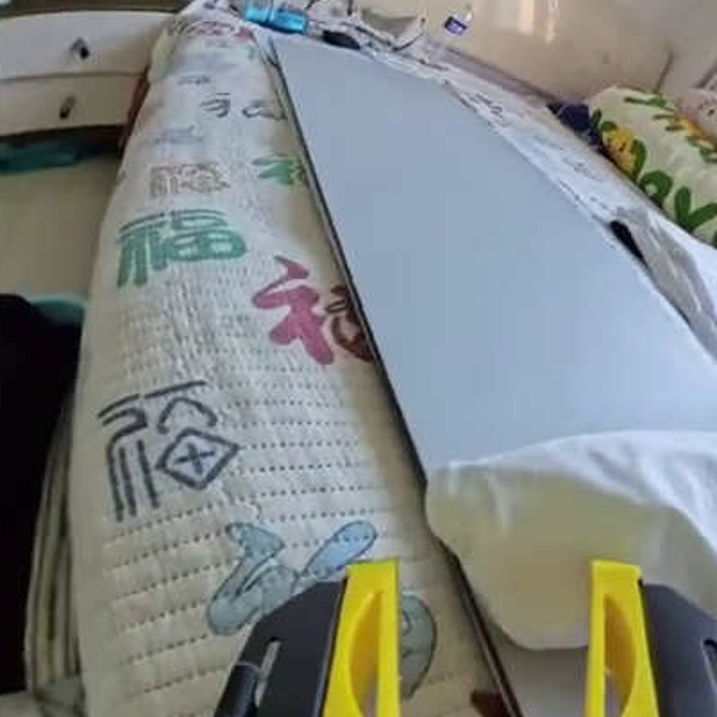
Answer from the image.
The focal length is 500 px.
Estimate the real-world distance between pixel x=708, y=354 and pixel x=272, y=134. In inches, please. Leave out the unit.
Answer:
23.7
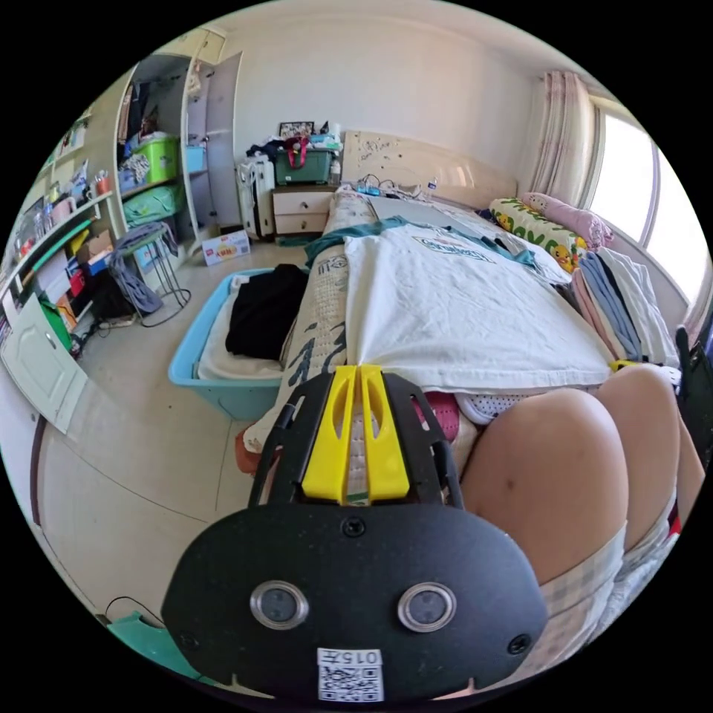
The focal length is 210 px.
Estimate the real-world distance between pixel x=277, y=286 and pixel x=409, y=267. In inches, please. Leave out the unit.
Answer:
17.7
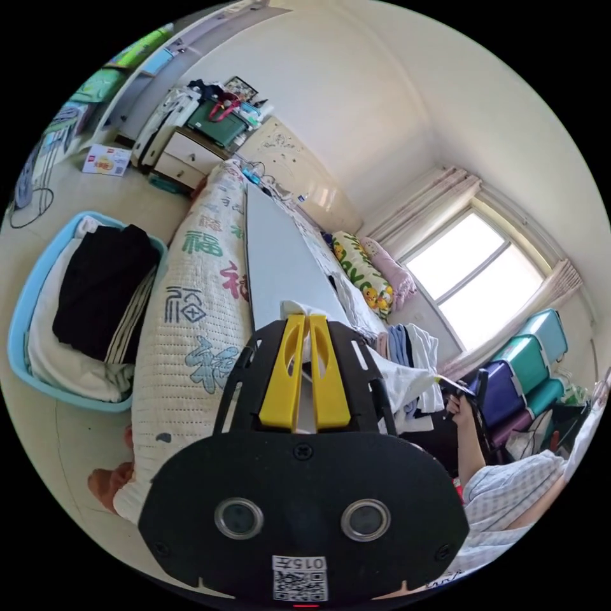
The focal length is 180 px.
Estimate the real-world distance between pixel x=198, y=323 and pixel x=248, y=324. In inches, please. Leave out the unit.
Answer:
3.5
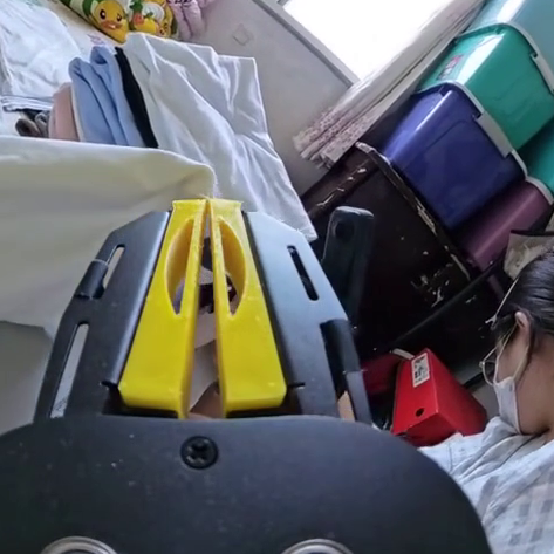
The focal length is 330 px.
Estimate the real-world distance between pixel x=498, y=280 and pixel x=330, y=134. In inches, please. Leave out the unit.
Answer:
34.5
